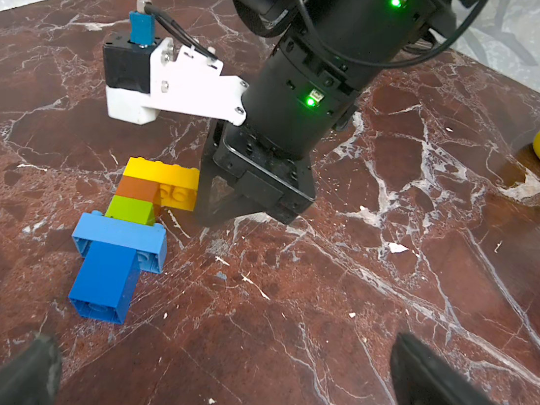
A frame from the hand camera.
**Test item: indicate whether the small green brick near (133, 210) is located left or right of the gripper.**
Left.

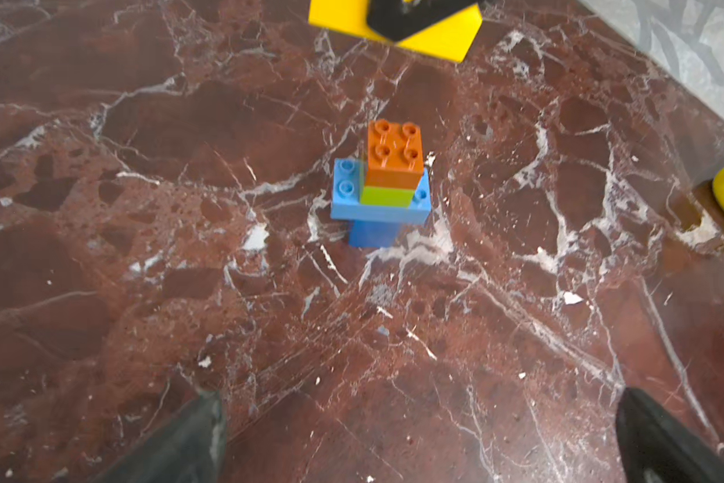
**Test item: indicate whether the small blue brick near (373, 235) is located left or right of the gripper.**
Left.

